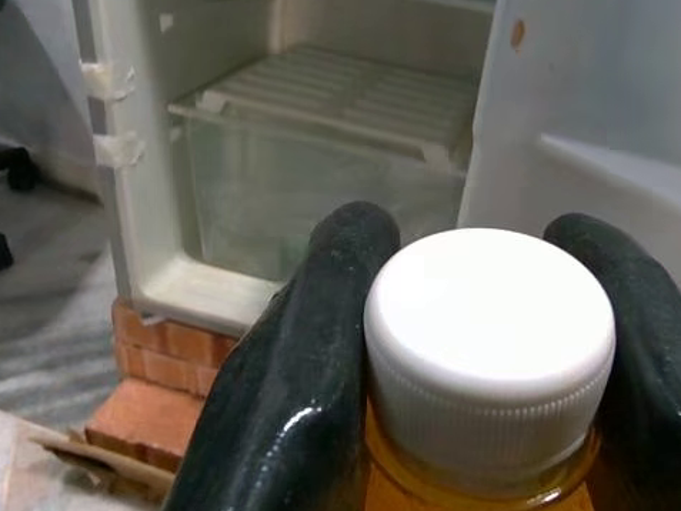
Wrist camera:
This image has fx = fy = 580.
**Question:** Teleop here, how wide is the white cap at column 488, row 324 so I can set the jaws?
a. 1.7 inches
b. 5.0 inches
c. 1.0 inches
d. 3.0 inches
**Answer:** c.

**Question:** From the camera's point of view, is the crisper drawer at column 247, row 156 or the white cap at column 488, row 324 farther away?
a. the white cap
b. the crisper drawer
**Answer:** b.

